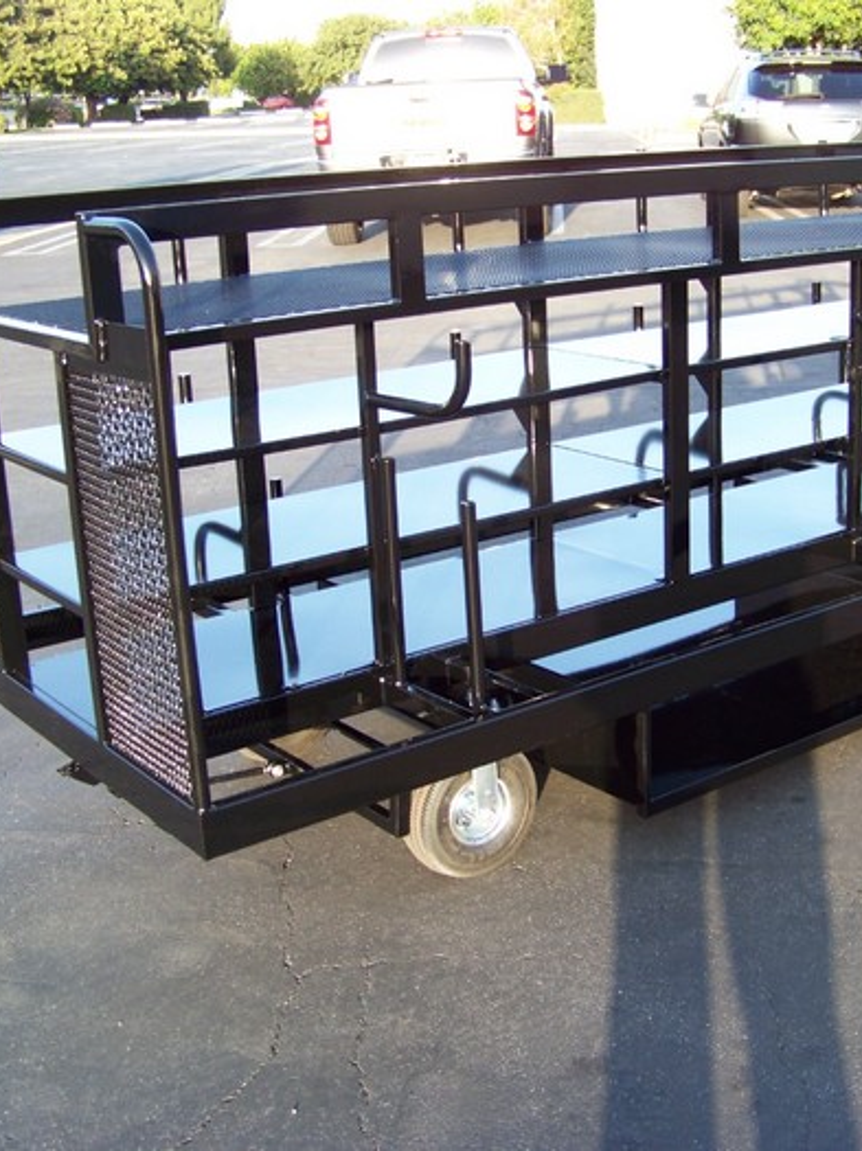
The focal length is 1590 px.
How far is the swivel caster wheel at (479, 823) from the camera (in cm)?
314.6
